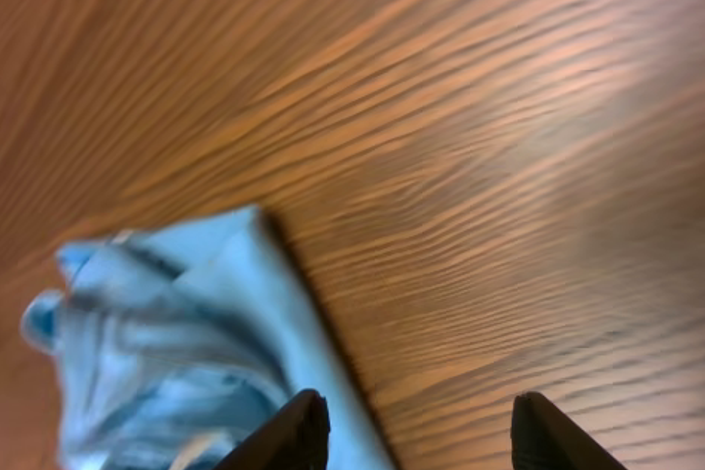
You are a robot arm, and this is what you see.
Work out how far left or right the grey garment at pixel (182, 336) is from the claw. Give it in millimetres. Use a full sentence.
=> Measured sideways from the fingers, the position of the grey garment is 127 millimetres left.
Along the gripper's pointing direction, would the grey garment lie beyond a 320 millimetres advance? Reply YES or NO.
=> NO.
